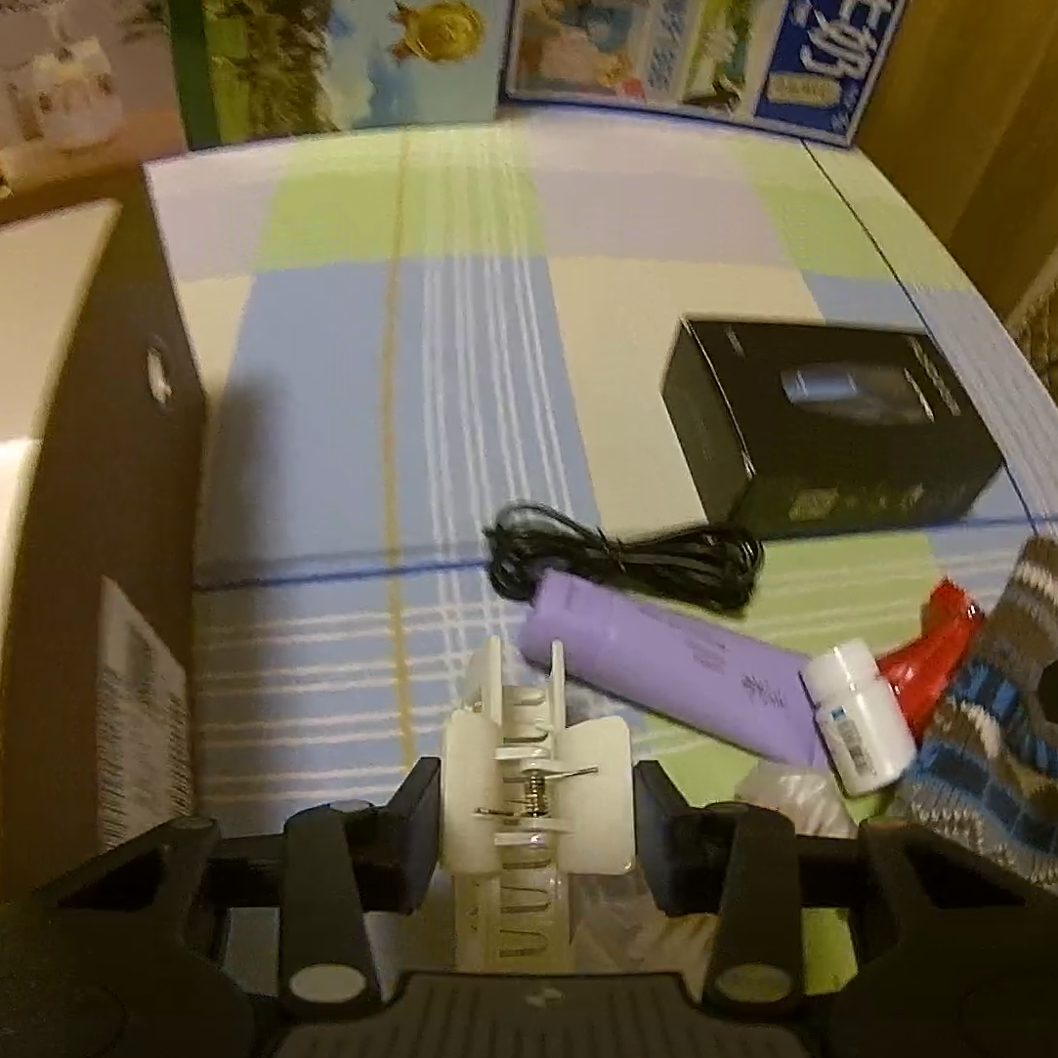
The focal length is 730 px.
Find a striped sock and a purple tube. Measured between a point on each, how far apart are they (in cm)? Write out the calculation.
Striped sock: at (992, 779), depth ≈ 19.2 cm
Purple tube: at (732, 686), depth ≈ 22.2 cm
Offset across the image ≈ 8.6 cm
Depth offset = 22.2 − 19.2 = 3.0 cm
Straight-line distance = √(offset across the image² + depth offset²) = √(8.6² + 3.0²) = 9.1 cm
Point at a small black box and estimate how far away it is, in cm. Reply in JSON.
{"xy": [802, 426], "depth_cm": 24.2}
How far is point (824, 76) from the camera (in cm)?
40.6
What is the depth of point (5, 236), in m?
0.165
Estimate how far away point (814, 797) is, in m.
0.194
